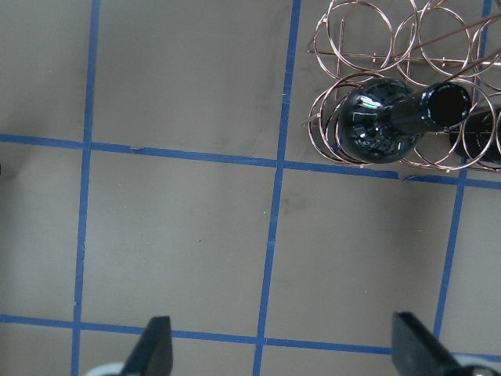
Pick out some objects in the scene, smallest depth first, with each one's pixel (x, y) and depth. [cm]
1. dark glass bottle: [381, 120]; 27.7 cm
2. dark glass bottle: [477, 128]; 38.8 cm

